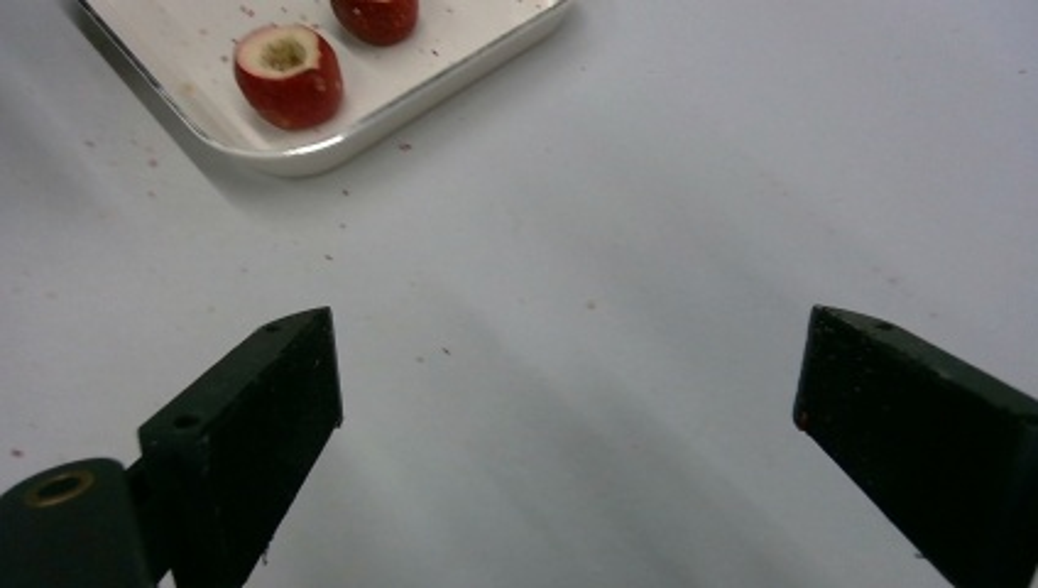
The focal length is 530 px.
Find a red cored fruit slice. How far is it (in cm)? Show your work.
Pixel: (287, 64)
Edges: (241, 88), (336, 65)
Size in the image = √((336 - 241)² + (88 - 65)²) = 98 px
Actual size ≈ 2.8 cm
Distance from the camera = focal length · actual size / size in the image = 530 · 2.8 / 98 = 15.1 cm
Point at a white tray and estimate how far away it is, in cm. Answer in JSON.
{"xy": [175, 35], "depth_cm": 18.4}
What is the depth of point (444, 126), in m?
0.179
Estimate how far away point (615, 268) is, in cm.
16.0
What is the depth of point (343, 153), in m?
0.159
